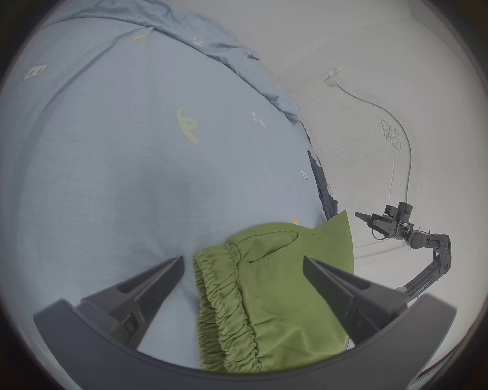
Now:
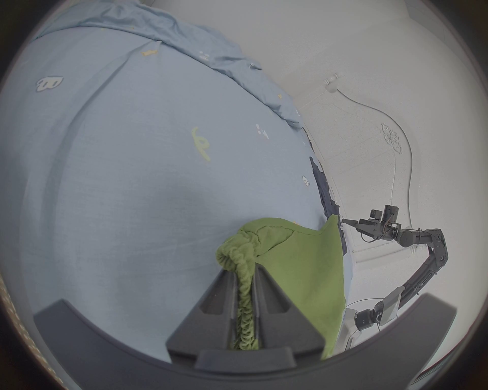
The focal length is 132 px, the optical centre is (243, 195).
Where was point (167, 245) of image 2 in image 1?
[138, 244]
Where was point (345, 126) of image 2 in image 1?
[343, 120]
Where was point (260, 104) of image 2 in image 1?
[257, 94]
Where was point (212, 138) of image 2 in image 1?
[200, 121]
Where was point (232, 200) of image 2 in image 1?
[222, 191]
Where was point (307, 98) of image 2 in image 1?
[305, 92]
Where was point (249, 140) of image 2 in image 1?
[244, 127]
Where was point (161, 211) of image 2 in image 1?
[132, 203]
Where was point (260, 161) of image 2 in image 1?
[256, 150]
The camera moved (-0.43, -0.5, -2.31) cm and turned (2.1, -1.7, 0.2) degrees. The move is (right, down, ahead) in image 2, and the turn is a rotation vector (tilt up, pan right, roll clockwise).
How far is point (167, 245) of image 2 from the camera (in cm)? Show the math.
Same point in image 1: (138, 244)
Lens distortion: too large to triangulate
Depth by eye ≈ 8.8 cm
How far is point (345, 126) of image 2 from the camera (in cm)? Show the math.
Same point in image 1: (343, 120)
Lens distortion: too large to triangulate
Depth by eye ≈ 73.2 cm
